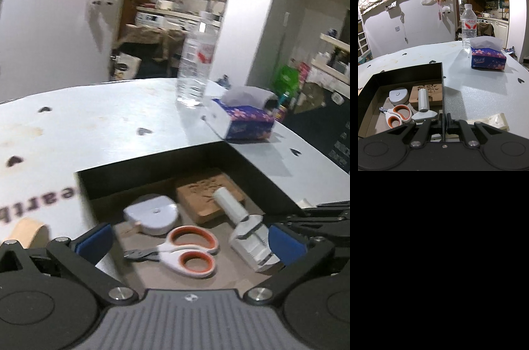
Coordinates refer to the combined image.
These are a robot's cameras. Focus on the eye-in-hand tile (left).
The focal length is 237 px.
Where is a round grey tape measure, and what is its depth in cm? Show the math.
Location: (153, 214)
Edges: (139, 197), (168, 232)
Apparent size = √((168 - 139)² + (232 - 197)²) = 45 px
Real size ≈ 5.1 cm
Depth = focal length · real size / apparent size = 237 · 5.1 / 45 = 26.9 cm
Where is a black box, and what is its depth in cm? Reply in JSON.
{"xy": [159, 167], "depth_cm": 26.9}
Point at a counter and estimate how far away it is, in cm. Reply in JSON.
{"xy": [64, 128], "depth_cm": 36.9}
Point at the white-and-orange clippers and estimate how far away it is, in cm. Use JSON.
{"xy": [187, 250], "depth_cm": 23.2}
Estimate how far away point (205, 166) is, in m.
0.32
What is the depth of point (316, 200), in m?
0.36
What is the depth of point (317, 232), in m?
0.17
